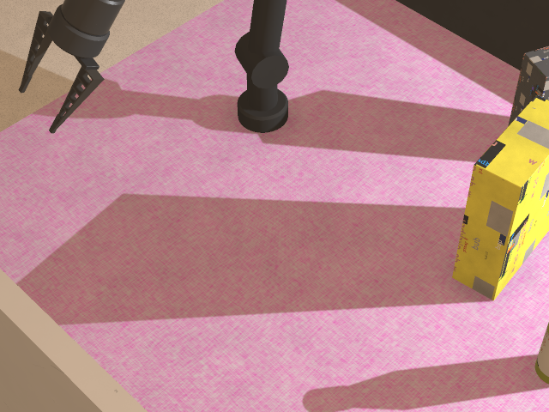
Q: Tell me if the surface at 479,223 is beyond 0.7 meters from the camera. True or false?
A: True
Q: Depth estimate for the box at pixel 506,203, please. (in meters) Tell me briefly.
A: It's 1.27 meters away.
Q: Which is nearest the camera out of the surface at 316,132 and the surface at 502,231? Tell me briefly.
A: The surface at 502,231 is closest.
